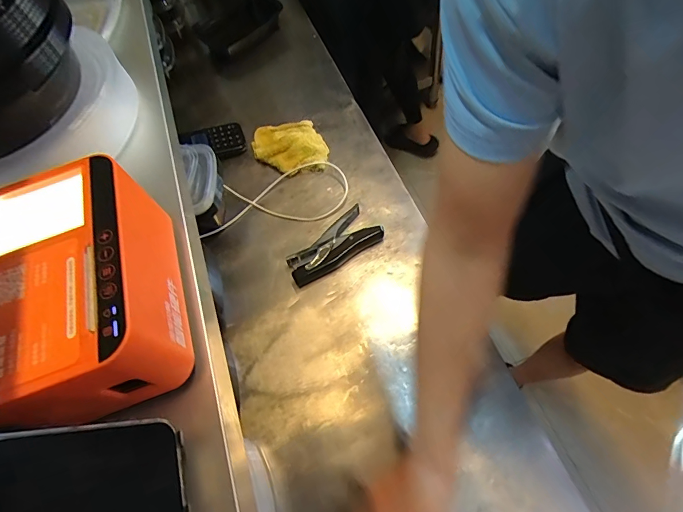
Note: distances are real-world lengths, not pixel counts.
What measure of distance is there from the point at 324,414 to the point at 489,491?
0.221 metres

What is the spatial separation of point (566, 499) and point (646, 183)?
39.4 centimetres

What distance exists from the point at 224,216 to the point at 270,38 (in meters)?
0.399

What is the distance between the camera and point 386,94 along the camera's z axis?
1.294m

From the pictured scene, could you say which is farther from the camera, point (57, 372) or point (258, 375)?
point (258, 375)

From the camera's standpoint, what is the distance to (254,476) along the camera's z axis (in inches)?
20.08

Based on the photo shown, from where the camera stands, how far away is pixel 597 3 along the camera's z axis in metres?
0.183

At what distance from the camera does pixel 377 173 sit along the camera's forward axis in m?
0.722

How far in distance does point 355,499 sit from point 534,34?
495mm

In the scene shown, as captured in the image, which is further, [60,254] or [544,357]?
[544,357]

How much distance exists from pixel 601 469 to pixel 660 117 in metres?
1.179

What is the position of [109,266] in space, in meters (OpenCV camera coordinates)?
(-0.149, 0.006, 0.256)

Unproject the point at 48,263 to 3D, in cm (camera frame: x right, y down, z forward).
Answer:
(-19.2, 0.5, 26.2)

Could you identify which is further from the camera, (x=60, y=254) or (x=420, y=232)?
(x=420, y=232)

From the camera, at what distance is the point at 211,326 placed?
1.998ft

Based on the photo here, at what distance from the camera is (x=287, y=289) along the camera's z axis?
2.106 feet

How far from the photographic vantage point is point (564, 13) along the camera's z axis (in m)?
0.188

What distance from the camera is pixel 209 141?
2.375ft

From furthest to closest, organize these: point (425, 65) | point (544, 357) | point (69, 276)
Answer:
point (425, 65), point (544, 357), point (69, 276)

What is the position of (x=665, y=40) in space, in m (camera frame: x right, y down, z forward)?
(0.152, -0.101, 0.187)

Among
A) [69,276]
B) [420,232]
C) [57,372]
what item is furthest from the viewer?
[420,232]

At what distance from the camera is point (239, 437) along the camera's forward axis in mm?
532

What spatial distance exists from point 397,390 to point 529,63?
0.437 metres
